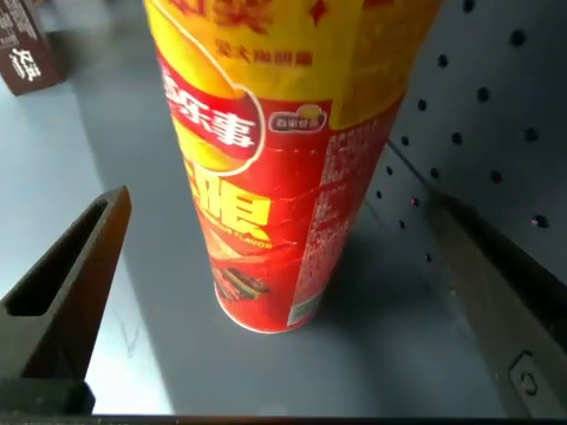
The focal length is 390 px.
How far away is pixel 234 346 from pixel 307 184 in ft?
0.515

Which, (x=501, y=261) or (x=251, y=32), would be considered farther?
(x=501, y=261)

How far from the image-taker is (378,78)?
80mm

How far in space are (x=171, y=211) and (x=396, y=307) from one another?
16.5 cm

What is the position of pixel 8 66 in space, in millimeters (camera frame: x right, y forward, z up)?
(-226, 298, 120)

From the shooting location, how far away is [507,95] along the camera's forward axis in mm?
152

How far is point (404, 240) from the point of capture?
25.0cm

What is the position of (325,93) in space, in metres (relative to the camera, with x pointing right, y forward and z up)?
(0.008, 0.078, 0.024)

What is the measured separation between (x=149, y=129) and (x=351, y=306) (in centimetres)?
21.2

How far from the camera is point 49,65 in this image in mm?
313

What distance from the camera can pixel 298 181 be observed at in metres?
0.102

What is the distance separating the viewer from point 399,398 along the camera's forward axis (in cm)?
21.8

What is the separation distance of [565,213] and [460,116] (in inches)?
2.24

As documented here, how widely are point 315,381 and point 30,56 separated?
1.083 feet

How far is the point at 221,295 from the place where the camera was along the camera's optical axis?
21.7 cm

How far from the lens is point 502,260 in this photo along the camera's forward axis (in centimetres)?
9.6

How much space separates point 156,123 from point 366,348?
236mm

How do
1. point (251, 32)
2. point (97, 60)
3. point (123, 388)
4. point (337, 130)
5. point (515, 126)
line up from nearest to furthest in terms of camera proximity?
point (251, 32) → point (337, 130) → point (515, 126) → point (123, 388) → point (97, 60)

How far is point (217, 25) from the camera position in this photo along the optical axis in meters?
0.068

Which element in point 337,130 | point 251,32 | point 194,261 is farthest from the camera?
point 194,261

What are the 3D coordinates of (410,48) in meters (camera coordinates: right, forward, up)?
(0.025, 0.079, 0.033)

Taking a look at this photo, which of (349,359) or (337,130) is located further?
(349,359)

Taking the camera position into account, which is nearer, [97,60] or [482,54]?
[482,54]
